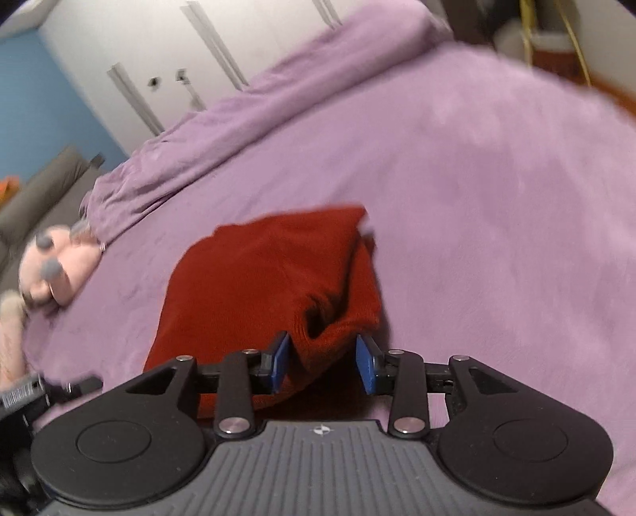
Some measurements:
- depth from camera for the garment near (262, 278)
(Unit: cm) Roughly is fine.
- 24cm
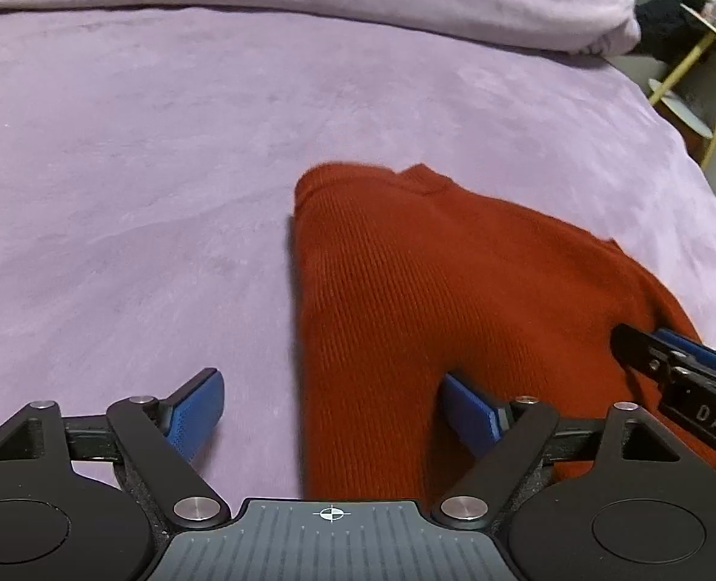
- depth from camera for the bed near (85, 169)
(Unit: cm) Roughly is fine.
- 24cm
